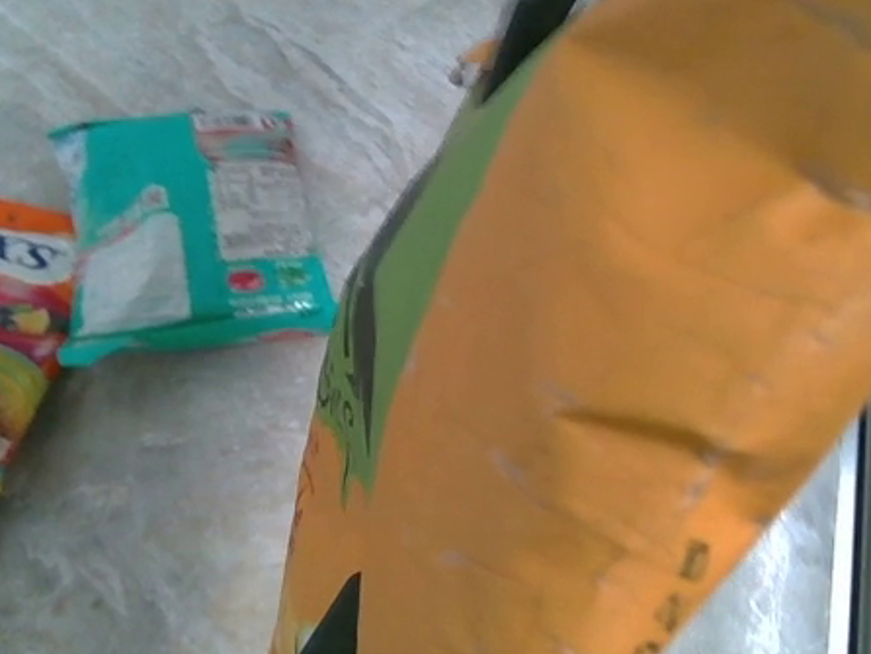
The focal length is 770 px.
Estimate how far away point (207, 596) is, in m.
0.345
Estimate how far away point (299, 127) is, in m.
0.455
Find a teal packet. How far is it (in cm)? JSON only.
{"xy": [196, 250], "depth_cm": 38.3}
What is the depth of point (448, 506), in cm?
6.9
